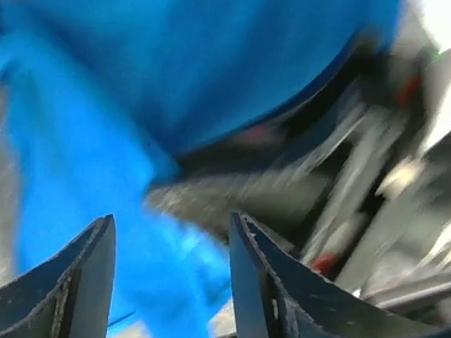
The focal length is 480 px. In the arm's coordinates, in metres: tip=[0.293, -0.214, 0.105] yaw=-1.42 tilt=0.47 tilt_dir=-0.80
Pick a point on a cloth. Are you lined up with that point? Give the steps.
Cloth: pixel (129, 70)
Going straight down, the gripper lands at: (96, 101)
Gap right in the image ~ 0.020 m
Gap up in the image ~ 0.007 m
Image right, in the arm's axes = (cos(yaw), sin(yaw)) = (cos(-1.42), sin(-1.42)) = (0.150, -0.989)
Image up, in the arm's axes = (-sin(yaw), cos(yaw)) = (0.989, 0.150)
Move = gap right * image right + gap up * image up = 0.020 * (0.150, -0.989) + 0.007 * (0.989, 0.150) = (0.010, -0.019) m
New position = tip + move = (0.293, -0.214) + (0.010, -0.019) = (0.303, -0.233) m
Length of the move = sqrt(0.010**2 + (-0.019)**2) = 0.021 m
Lined up (within 0.02 m)? 0.021 >= 0.02, so no
